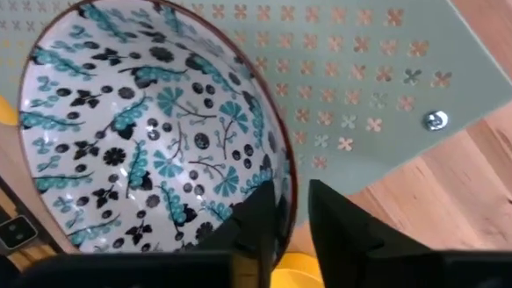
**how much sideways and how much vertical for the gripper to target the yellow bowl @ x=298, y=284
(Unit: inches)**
1.1 inches right, then 9.2 inches down

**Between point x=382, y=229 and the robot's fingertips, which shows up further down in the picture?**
point x=382, y=229

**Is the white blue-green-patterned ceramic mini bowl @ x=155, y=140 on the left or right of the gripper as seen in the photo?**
left

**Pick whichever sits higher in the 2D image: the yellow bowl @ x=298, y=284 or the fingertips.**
the fingertips

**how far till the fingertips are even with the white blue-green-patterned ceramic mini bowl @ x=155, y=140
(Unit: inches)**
2.4 inches

